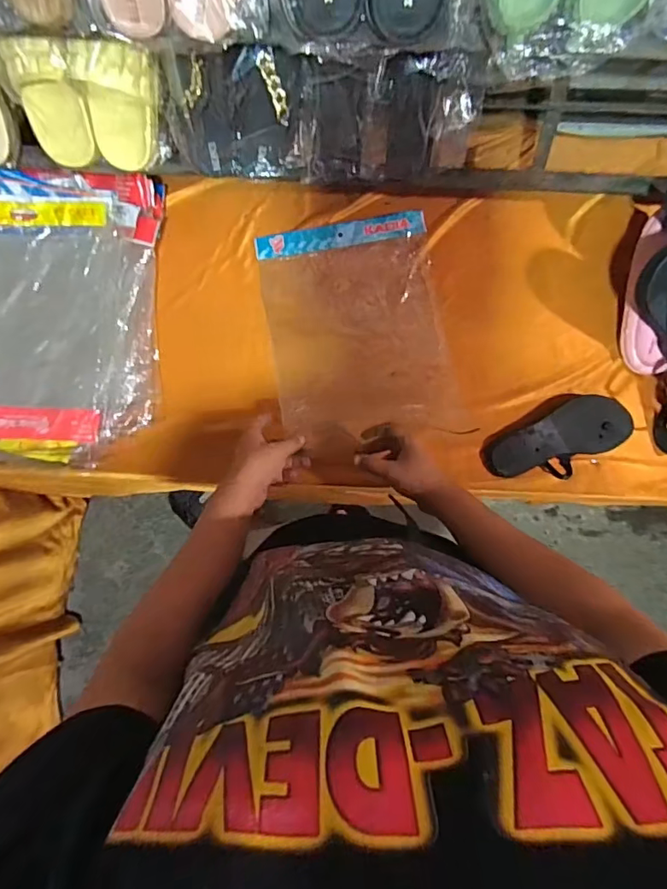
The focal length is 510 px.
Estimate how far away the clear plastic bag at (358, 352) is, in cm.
84.7
